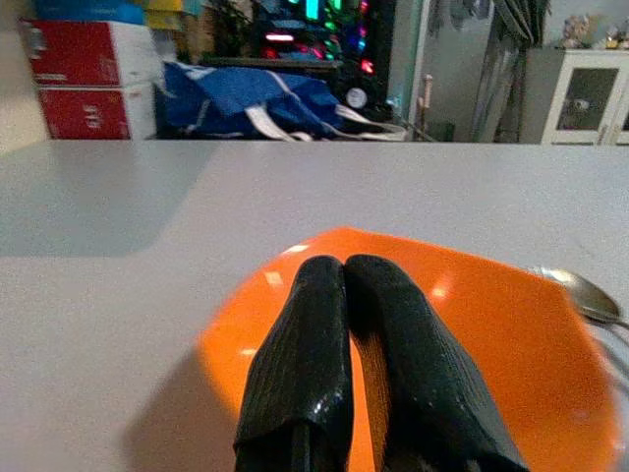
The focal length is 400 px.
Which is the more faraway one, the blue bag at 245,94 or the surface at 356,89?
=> the surface at 356,89
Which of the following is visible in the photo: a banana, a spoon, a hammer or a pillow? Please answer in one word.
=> Spoon
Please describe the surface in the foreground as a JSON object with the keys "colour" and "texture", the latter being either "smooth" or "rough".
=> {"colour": "grey", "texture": "smooth"}
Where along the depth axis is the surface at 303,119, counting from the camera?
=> about 0.83 metres
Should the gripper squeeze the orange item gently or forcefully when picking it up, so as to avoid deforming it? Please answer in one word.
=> Gently
